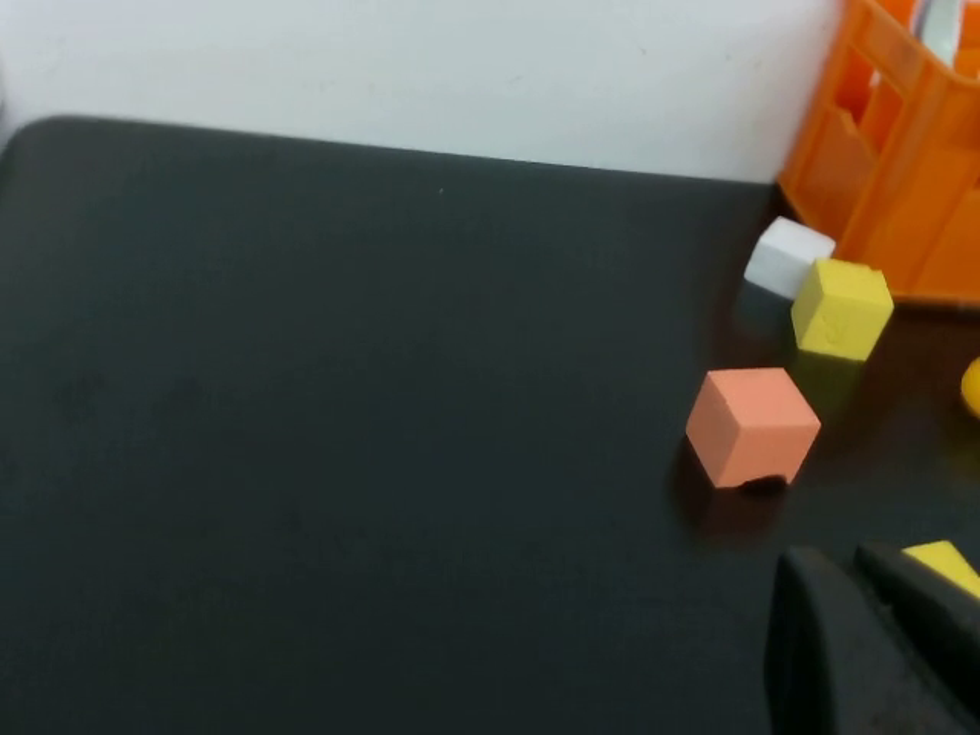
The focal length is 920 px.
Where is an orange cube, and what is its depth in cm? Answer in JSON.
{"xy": [754, 427], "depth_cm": 37.3}
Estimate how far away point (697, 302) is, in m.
0.504
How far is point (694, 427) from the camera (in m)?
0.411
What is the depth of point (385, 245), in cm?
50.1
